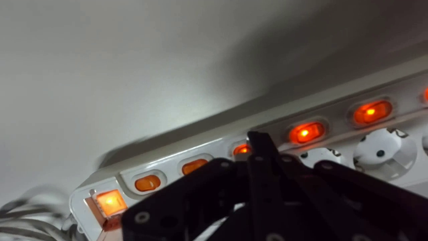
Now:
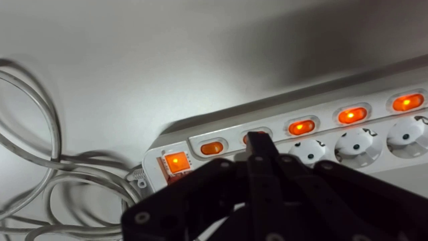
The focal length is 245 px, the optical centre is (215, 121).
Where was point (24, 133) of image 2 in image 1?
out of view
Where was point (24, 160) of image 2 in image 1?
out of view
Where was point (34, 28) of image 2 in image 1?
out of view
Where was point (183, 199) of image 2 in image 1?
on the gripper
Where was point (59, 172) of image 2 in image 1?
out of view
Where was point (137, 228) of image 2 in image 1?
on the gripper
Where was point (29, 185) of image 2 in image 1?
out of view
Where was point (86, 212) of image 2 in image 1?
out of view
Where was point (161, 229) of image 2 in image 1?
on the gripper
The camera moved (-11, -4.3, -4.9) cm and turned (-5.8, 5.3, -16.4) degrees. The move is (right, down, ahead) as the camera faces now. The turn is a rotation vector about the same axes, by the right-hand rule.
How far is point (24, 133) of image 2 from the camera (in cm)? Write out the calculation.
Match in image 1: out of view, so can't triangulate
Estimated depth ~ 29.6 cm
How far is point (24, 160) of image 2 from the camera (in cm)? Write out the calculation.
Match in image 1: out of view, so can't triangulate
Estimated depth ~ 31.3 cm
